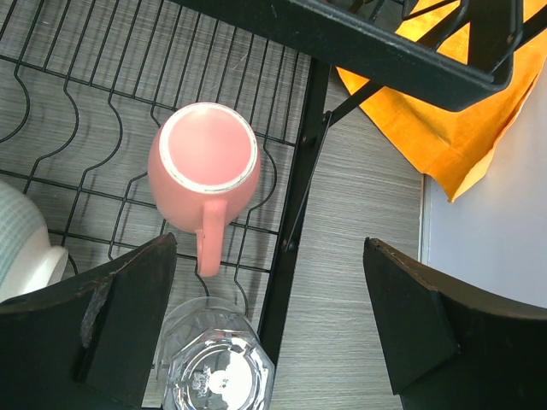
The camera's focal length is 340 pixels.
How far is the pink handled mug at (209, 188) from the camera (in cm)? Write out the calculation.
Real span ≈ 6.7 cm
Edges: (148, 161), (246, 205)
Span in pixels = sqrt((246 - 148)^2 + (205 - 161)^2) = 107 px
Depth = focal length * real span / span in pixels = 340 * 6.7 / 107 = 21.3 cm
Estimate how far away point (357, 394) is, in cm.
33.9
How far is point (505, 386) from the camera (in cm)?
6.1
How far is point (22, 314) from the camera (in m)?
0.061
